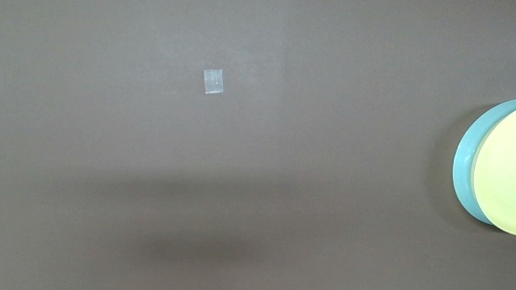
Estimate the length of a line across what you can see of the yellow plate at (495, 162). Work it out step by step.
Real span: about 13.0 cm
Opposite edges: (494, 126), (494, 224)
Span in pixels = 224 - 126 = 98 px
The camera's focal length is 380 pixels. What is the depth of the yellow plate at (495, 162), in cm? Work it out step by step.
Depth = focal length * real span / span in pixels = 380 * 13.0 / 98 = 50.4 cm
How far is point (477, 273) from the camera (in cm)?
56.2
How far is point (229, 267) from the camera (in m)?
0.557
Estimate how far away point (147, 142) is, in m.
0.516
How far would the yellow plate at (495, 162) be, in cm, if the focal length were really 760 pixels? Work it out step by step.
Depth = focal length * real span / span in pixels = 760 * 13.0 / 98 = 100.8 cm
